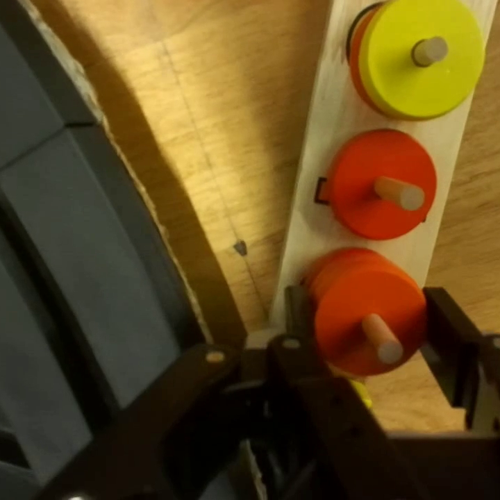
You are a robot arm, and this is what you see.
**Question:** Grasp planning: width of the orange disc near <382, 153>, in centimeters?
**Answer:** Approximately 4 centimeters.

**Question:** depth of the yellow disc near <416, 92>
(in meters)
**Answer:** 0.15 meters, roughly.

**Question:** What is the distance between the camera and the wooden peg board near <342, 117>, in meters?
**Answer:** Estimated at 0.17 meters.

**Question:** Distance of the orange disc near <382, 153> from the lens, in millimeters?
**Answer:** The camera is 163 millimeters from the orange disc near <382, 153>.

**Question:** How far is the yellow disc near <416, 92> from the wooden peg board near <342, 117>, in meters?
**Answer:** Roughly 0.03 meters.

